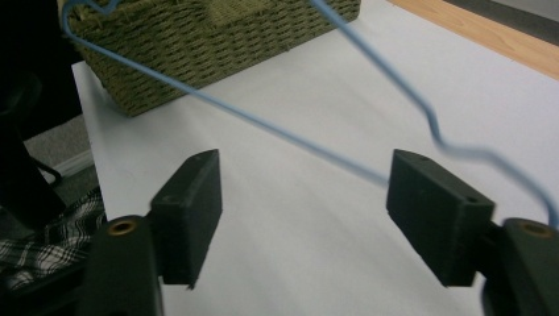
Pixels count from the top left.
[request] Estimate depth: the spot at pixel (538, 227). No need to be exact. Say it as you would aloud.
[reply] sixty-seven millimetres
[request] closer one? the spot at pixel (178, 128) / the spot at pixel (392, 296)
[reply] the spot at pixel (392, 296)
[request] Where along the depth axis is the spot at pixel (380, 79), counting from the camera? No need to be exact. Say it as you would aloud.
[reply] three hundred sixty-four millimetres
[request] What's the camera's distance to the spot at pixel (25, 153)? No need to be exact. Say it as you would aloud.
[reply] four hundred seven millimetres
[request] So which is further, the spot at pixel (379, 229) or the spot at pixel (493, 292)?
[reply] the spot at pixel (379, 229)
